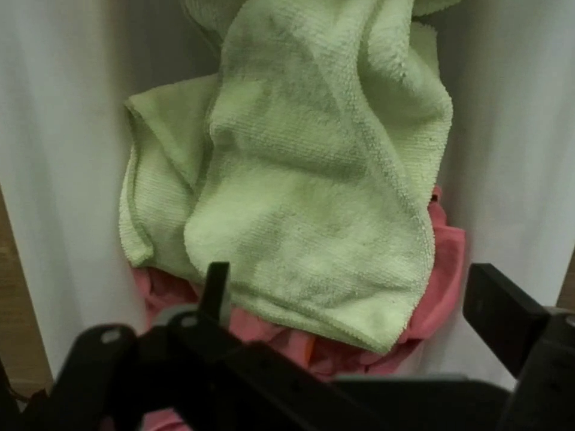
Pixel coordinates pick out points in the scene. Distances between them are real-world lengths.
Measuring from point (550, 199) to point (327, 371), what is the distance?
0.205m

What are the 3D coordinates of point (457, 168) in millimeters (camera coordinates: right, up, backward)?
(106, 29, -280)

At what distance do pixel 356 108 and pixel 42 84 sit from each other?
16.0 centimetres

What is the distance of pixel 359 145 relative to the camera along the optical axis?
23.5 cm

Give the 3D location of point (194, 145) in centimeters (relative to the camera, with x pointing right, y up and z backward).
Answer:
(-5.7, 4.3, -26.8)

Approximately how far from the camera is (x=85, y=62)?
25.0 cm

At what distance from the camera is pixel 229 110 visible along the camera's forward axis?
0.803 feet

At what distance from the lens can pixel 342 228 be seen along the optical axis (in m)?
0.265

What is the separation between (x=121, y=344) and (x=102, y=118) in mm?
206

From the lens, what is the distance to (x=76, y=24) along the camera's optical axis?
0.789ft

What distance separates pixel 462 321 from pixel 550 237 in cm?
10.3

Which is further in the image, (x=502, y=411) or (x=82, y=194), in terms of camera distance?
(x=82, y=194)

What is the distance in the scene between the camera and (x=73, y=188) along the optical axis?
25.1cm

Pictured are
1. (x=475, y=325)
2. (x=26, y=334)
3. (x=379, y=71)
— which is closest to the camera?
(x=475, y=325)

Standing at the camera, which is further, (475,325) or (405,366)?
(405,366)

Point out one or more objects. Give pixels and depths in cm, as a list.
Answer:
- pale yellow-green garment (312,150): 24.5 cm

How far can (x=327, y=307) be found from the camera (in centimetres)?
28.2

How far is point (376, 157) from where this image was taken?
227mm
